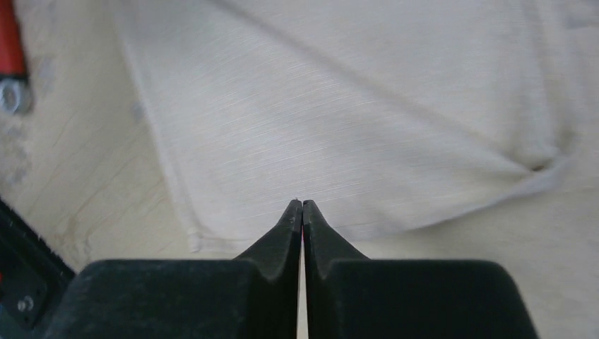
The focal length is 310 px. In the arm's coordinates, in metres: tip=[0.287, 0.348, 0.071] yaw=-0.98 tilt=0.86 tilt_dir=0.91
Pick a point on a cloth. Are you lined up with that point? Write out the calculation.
Cloth: at (390, 109)
Spot straight below the gripper: (332, 189)
Error right in the image ≈ 0.035 m
Error up in the image ≈ 0.051 m
Image right, in the arm's axes = (cos(yaw), sin(yaw)) = (cos(-0.98), sin(-0.98)) = (0.557, -0.830)
Image up, in the arm's axes = (-sin(yaw), cos(yaw)) = (0.830, 0.557)
Move = error right · image right + error up · image up = 0.035 · (0.557, -0.830) + 0.051 · (0.830, 0.557) = (0.062, -0.001) m
Target = tip + move = (0.287, 0.348) + (0.062, -0.001) = (0.349, 0.347) m
Length of the move = √(0.062² + (-0.001)²) = 0.062 m
Lined up (within 0.02 m)? 0.062 ≥ 0.02, so no
